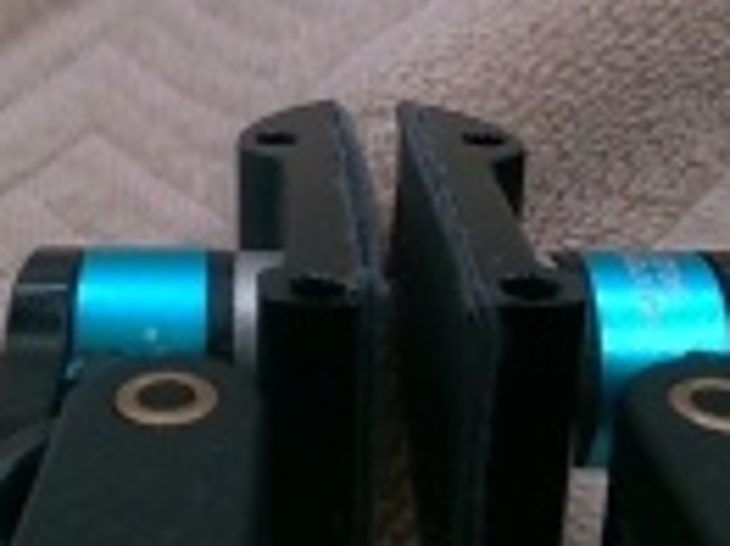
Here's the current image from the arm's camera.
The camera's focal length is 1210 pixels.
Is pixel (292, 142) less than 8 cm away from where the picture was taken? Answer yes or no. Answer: No
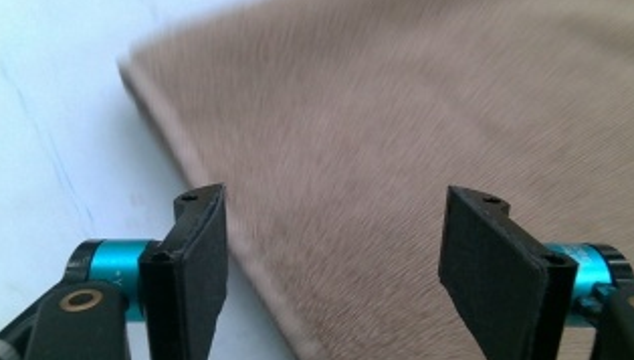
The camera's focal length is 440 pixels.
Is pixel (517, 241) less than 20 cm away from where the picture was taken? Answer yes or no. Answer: Yes
